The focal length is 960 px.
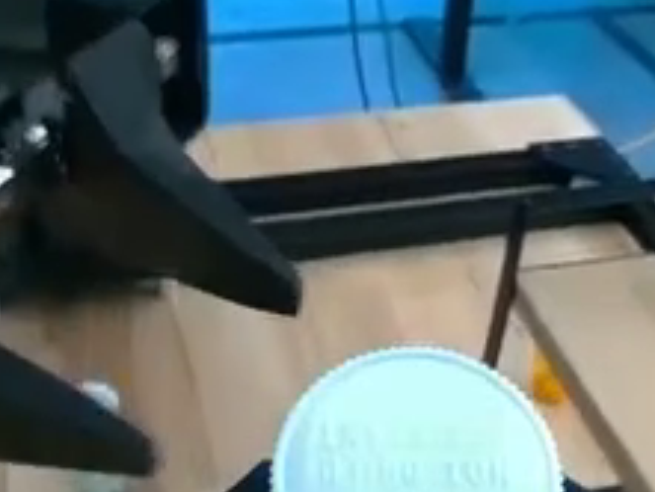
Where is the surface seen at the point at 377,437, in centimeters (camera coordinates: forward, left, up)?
(8.8, -0.5, -1.8)

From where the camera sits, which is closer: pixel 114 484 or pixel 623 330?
pixel 623 330

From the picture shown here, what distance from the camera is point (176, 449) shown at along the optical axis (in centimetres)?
48.2

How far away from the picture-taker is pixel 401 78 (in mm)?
2765

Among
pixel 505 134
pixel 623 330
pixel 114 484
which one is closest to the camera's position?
pixel 623 330

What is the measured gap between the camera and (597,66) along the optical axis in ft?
9.49

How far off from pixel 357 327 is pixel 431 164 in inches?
6.67

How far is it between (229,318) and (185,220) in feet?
1.08

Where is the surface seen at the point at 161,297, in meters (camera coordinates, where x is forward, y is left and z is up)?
(0.583, 0.101, -0.032)

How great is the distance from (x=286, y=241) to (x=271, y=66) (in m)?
2.27

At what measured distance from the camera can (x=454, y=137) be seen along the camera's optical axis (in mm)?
757

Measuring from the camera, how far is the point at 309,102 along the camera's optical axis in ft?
8.65

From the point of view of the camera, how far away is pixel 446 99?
105.03 inches

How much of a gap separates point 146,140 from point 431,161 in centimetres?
46.7

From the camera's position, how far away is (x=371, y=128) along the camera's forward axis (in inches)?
30.20

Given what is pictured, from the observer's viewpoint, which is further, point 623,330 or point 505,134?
point 505,134

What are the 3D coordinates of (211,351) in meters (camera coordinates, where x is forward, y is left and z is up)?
(0.546, 0.066, -0.061)

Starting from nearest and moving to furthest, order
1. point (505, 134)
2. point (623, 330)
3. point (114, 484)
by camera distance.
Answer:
point (623, 330) < point (114, 484) < point (505, 134)

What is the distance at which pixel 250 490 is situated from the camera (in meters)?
0.09

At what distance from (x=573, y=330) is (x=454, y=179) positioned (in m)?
0.35

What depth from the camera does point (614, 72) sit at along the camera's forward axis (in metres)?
2.86

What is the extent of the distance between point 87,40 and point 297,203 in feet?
1.35
